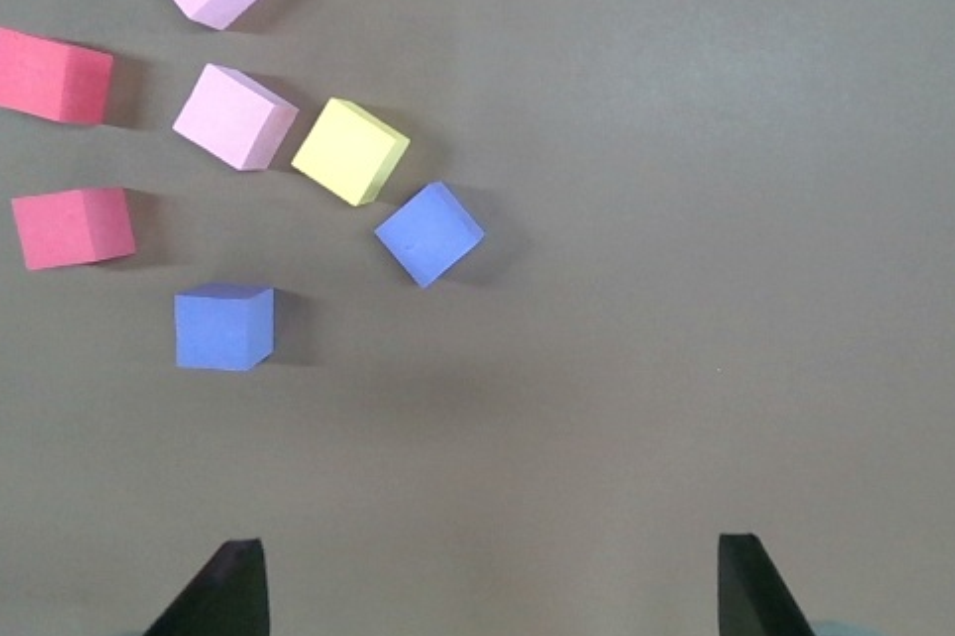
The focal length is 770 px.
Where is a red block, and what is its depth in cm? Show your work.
Pixel: (78, 226)
Opposite edges: (68, 190), (79, 265)
Size in pixels = sqrt((79 - 68)^2 + (265 - 190)^2) = 76 px
Real size: about 6.0 cm
Distance from the camera = focal length * real size / size in pixels = 770 * 6.0 / 76 = 60.8 cm
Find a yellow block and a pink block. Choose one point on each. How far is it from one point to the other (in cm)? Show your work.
Yellow block: pixel (351, 149), depth: about 59.8 cm
Pink block: pixel (232, 117), depth: about 59.7 cm
Difference across the image: about 9.7 cm
Depth difference = 59.8 - 59.7 = 0.1 cm
Total distance = sqrt(difference across the image^2 + depth difference^2) = sqrt(9.7^2 + 0.1^2) = 9.7 cm
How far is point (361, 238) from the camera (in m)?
0.669
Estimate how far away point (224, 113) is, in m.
0.597
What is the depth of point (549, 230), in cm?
66.3
